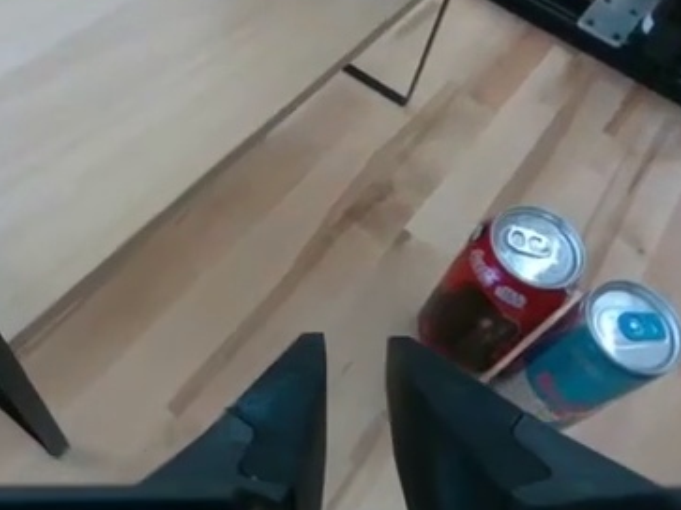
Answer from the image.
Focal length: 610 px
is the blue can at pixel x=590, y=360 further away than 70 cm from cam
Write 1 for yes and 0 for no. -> 0
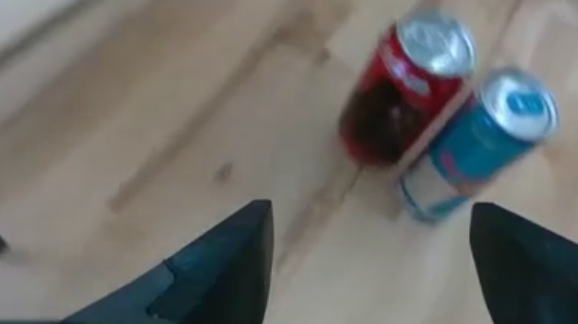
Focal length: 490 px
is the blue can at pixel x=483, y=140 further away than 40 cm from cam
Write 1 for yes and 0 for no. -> 0
